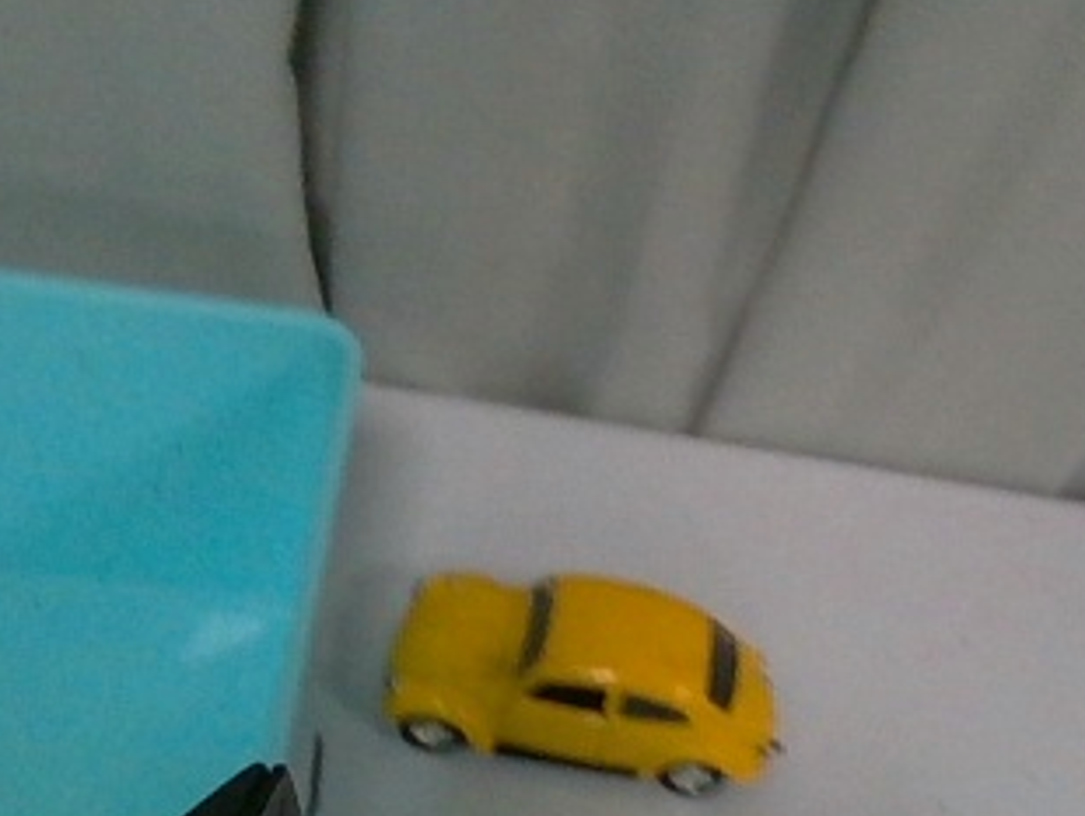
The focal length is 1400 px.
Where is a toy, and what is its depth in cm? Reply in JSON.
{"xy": [582, 670], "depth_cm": 35.5}
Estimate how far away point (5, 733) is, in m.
0.344
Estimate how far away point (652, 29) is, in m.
0.337
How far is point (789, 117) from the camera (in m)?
0.363
